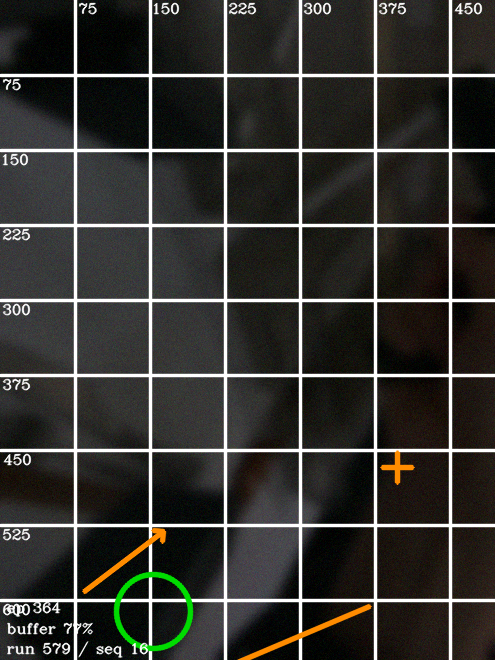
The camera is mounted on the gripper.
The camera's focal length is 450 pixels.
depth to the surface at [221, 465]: 0.381m
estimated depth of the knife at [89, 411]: 0.249m
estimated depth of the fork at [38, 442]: 0.227m
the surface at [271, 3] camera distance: 0.265m
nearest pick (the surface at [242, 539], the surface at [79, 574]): the surface at [79, 574]
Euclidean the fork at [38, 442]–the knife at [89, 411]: 0.031m
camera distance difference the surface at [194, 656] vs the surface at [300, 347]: 0.101m
